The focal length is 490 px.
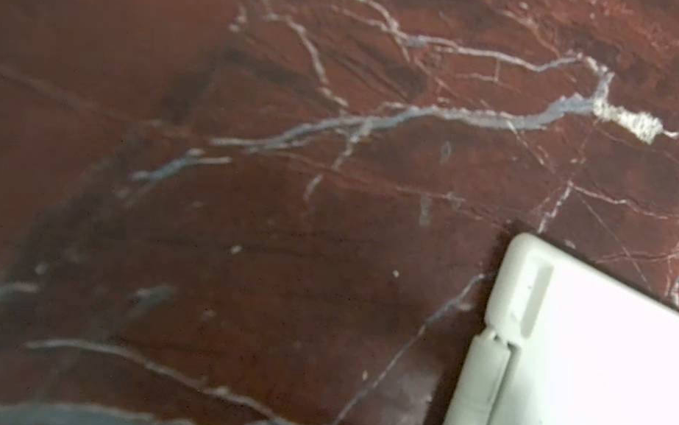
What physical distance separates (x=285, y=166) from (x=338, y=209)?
0.45 inches

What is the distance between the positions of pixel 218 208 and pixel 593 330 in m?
0.08

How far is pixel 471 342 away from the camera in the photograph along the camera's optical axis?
0.324ft

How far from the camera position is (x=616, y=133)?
10.0 centimetres

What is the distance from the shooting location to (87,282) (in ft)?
0.29

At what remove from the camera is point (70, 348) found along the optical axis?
88 millimetres

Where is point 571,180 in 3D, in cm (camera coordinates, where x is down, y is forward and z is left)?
(-0.7, 9.9, -5.0)

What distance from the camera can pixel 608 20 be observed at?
0.10m

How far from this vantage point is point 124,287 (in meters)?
0.09

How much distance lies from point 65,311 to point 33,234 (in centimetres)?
1.1

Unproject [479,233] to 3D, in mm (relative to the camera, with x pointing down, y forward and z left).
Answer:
(4, 97, -28)

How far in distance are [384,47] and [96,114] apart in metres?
0.04

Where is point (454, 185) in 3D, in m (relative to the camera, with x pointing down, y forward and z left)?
(-0.005, 0.095, -0.023)

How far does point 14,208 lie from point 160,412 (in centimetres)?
3.5

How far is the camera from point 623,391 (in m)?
0.10

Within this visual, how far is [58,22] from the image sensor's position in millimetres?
84

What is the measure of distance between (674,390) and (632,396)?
0.045ft

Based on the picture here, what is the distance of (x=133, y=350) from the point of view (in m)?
0.09
